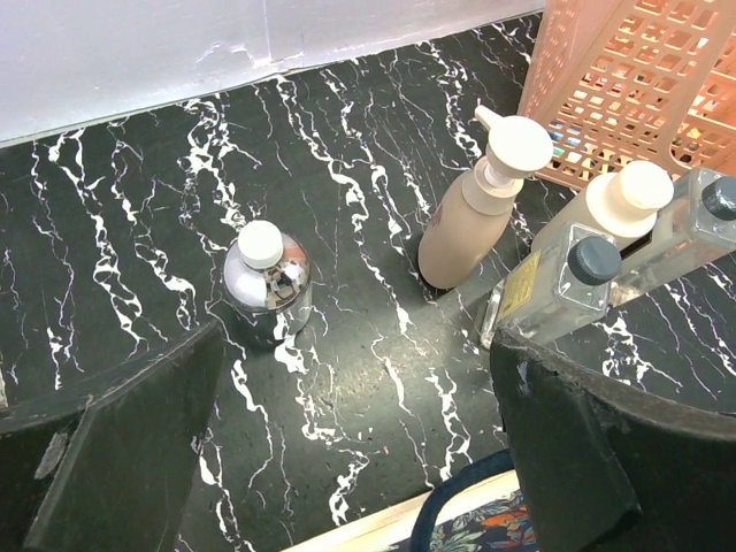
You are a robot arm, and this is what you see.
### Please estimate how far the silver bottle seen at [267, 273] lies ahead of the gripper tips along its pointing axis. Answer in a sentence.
Ignoring sideways offset, the silver bottle seen at [267, 273] is ahead of the fingertips along the tool axis by 14.2 cm.

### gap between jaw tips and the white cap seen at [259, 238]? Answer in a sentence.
The distance from the fingertips to the white cap seen at [259, 238] is 18.9 cm.

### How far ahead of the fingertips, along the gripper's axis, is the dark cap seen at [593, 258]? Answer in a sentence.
In the pointing direction, the distance still to close between the jaws and the dark cap seen at [593, 258] is 14.2 cm.

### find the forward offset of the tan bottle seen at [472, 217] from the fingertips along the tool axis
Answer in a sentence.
In the gripper's forward direction, the gap from the tips to the tan bottle seen at [472, 217] measures 20.5 cm.

